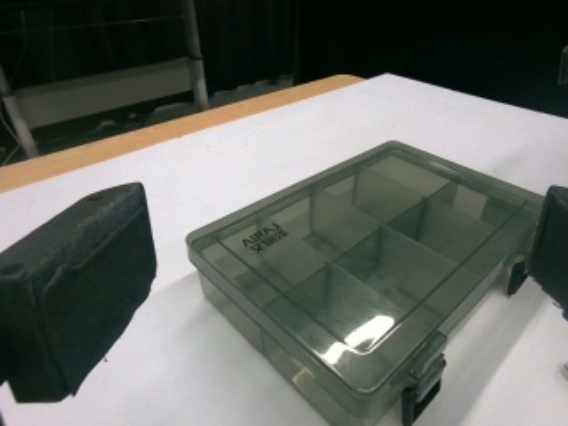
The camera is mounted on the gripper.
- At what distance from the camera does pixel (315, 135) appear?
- About 0.45 metres from the camera.
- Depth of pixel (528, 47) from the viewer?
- Around 0.75 metres.
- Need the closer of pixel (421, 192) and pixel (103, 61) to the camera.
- pixel (421, 192)
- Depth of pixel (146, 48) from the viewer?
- Looks like 1.79 metres.
